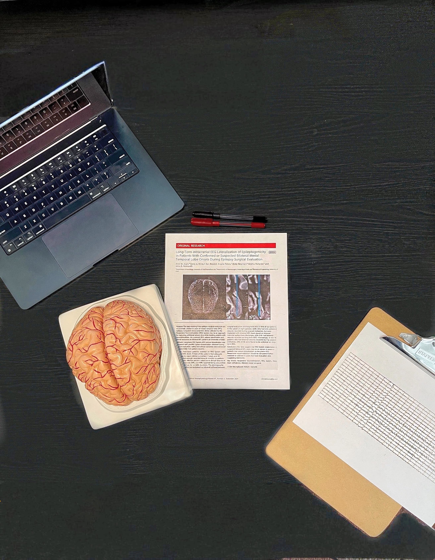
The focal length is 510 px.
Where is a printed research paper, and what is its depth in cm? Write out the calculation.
Location: (230, 308)
Endpoints: (212, 234), (248, 387)
Size in the image = √((248 - 212)² + (387 - 234)²) = 157 px
Physical size ≈ 28.7 cm
Distance = focal length × physical size / size in the image = 510 × 28.7 / 157 = 93.2 cm
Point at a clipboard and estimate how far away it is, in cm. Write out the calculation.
Location: (333, 467)
Endpoints: (337, 510), (373, 307)
Size in the image = √((373 - 337)² + (510 - 307)²) = 206 px
Physical size ≈ 35.1 cm
Distance = focal length × physical size / size in the image = 510 × 35.1 / 206 = 86.9 cm
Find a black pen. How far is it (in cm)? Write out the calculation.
Location: (229, 216)
Endpoints: (191, 214), (267, 219)
Size in the image = √((267 - 191)² + (219 - 214)²) = 76 px
Physical size ≈ 13.8 cm
Distance = focal length × physical size / size in the image = 510 × 13.8 / 76 = 92.6 cm
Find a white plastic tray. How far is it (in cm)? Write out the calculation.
Location: (168, 361)
Endpoints: (136, 415), (137, 288)
Size in the image = √((137 - 136)² + (415 - 288)²) = 127 px
Physical size ≈ 22.3 cm
Distance = focal length × physical size / size in the image = 510 × 22.3 / 127 = 89.6 cm
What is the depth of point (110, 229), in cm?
93.2
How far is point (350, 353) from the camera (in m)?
0.91
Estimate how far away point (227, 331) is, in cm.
92.3
